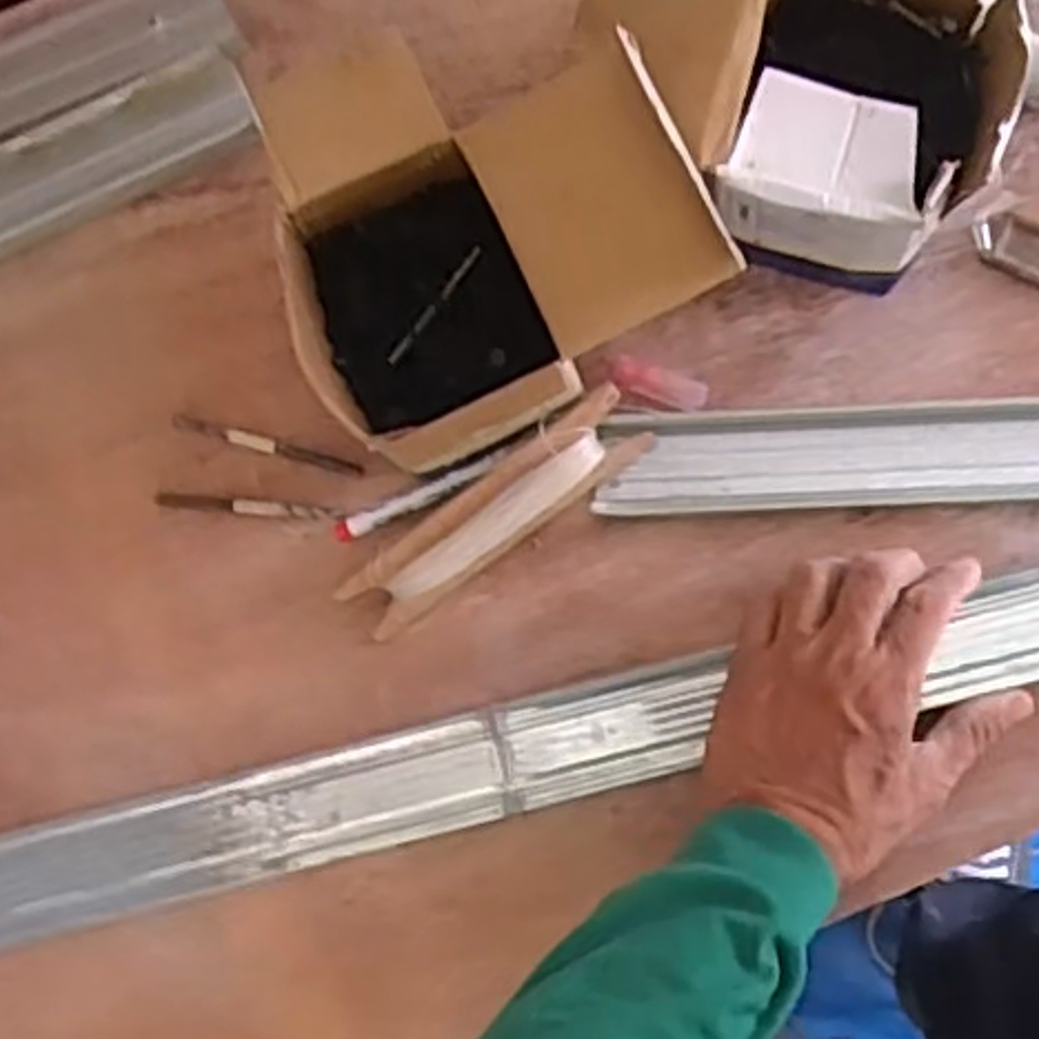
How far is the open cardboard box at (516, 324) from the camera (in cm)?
58.0
